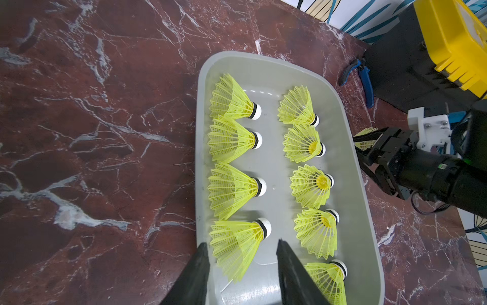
Dragging both straight at the camera, does the neon yellow-green plastic shuttlecock near 315,228 reach it before the pinched shuttlecock near 237,237?
no
In a depth map coloured red for near and blue for far, would the neon yellow-green plastic shuttlecock near 315,228 be bluer than the pinched shuttlecock near 237,237?
yes
Rotate the picture 270 degrees clockwise. Does the pinched shuttlecock near 237,237 end up below or above the neon yellow-green plastic shuttlecock near 315,228?
below
As the camera sees it, are both 'the gripper isn't right of the neon yellow-green plastic shuttlecock near 315,228' and 'the neon yellow-green plastic shuttlecock near 315,228 isn't left of the gripper' true?
yes
